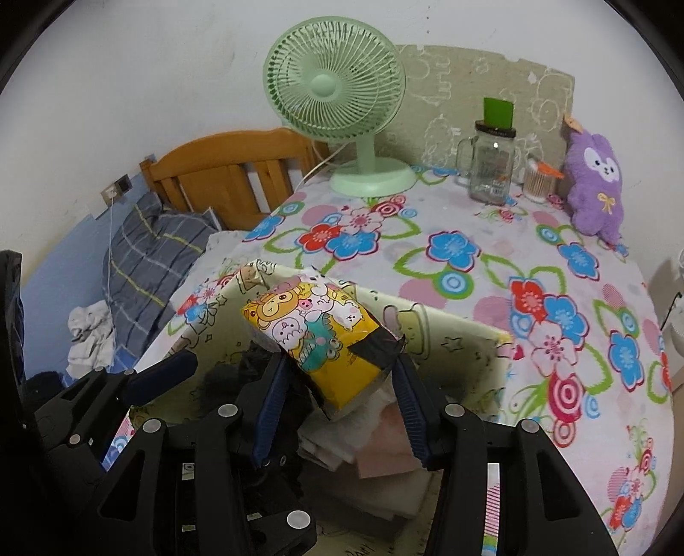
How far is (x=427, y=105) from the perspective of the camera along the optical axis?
42.3 centimetres

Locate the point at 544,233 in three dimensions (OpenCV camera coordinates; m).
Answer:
(0.332, -0.097, 0.325)

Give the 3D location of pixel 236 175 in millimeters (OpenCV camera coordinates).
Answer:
(-333, -378, 740)

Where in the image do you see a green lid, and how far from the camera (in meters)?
(499,113), 0.281 meters

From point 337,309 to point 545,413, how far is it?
0.217 metres

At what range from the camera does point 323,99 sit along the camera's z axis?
0.974 feet

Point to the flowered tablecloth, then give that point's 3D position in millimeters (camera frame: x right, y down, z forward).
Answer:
(555, 307), at (256, 17, 235)

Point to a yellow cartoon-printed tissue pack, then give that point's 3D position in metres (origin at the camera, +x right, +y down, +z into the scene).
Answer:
[316, 337], at (-0.010, 0.019, 0.113)

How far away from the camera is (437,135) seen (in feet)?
1.523

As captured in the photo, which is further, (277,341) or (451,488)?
(277,341)

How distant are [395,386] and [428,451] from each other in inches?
1.74

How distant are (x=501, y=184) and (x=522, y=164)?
0.527ft

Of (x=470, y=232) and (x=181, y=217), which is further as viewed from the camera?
(x=181, y=217)

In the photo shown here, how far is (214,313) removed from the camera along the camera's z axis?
178 mm

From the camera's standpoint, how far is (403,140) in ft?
1.664

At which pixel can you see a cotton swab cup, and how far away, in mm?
[539, 179], 354 mm

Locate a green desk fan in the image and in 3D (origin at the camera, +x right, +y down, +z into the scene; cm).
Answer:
(338, 94), at (-0.2, -27.3, 28.6)

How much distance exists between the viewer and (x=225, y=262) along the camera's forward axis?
38.0cm

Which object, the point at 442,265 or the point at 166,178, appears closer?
the point at 442,265

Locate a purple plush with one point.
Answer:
[594,184]

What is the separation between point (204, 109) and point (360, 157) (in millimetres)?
590

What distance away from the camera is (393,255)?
334 millimetres

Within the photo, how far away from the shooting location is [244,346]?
0.687ft
